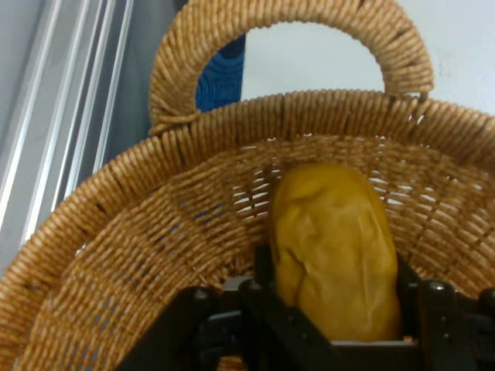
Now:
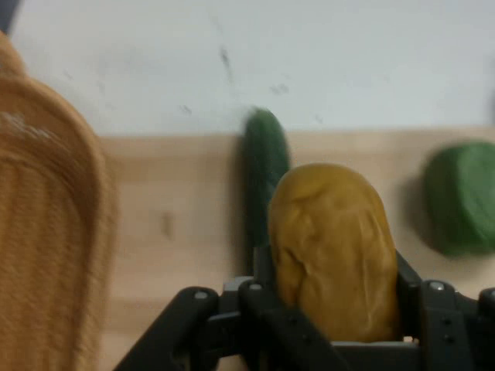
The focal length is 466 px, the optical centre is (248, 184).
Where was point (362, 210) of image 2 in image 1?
moved
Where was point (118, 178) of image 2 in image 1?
out of view
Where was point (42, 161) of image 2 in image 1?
[412, 256]
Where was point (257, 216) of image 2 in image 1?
out of view
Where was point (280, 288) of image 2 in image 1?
moved
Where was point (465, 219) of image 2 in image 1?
out of view
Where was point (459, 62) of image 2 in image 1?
out of view
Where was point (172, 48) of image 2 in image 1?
out of view
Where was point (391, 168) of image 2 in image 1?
out of view
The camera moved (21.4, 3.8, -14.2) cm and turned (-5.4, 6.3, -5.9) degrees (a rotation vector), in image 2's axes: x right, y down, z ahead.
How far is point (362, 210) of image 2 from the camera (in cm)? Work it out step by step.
In image 1: it moved, so can't triangulate
Estimated depth ≈ 15.3 cm
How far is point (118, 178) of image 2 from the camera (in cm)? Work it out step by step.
In image 1: out of view, so can't triangulate
Estimated depth ≈ 38.5 cm
